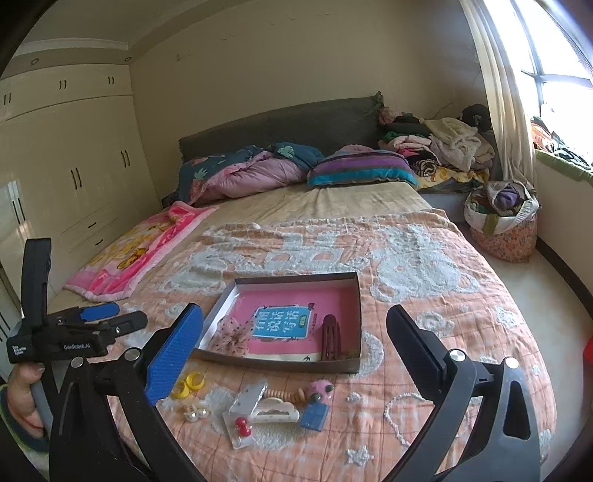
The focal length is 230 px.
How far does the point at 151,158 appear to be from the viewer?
2438mm

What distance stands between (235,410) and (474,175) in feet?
6.209

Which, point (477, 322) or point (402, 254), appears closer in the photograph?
point (477, 322)

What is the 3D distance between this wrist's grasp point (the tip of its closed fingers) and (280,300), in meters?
0.387

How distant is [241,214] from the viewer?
115.1 cm

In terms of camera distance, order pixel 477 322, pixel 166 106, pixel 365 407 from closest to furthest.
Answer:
pixel 365 407, pixel 477 322, pixel 166 106

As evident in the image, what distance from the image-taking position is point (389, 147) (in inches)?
59.52

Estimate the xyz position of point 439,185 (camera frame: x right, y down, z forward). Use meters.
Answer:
(1.040, -0.413, 1.360)

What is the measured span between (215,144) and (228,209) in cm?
124.5

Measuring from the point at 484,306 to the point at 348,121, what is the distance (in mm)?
1944

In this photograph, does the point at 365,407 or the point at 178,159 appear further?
the point at 178,159

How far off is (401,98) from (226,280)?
7.354 ft

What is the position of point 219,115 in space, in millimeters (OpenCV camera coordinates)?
(-827, -1400, 2121)

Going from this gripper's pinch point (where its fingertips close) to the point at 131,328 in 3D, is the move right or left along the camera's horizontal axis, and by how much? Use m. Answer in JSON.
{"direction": "left", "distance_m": 0.153}

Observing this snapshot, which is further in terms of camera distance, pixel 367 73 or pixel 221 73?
pixel 221 73

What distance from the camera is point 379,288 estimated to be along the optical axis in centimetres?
46.8

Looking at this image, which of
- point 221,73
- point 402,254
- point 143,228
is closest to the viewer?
point 402,254

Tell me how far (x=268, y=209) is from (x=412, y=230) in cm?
70.7

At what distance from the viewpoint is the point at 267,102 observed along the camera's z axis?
201.1 centimetres

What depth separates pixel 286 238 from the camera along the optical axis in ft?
2.538

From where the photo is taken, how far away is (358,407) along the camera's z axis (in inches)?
9.96

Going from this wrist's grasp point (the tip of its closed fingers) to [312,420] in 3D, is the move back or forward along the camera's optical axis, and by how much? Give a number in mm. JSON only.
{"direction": "forward", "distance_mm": 108}

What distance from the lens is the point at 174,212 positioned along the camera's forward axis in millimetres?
1337

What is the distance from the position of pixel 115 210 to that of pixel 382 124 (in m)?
2.935

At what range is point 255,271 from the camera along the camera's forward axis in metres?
0.617

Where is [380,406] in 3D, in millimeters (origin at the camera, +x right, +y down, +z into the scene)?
(122, 233, 246)

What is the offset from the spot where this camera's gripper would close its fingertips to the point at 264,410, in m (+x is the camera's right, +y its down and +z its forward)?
(-0.044, 0.202, 0.130)
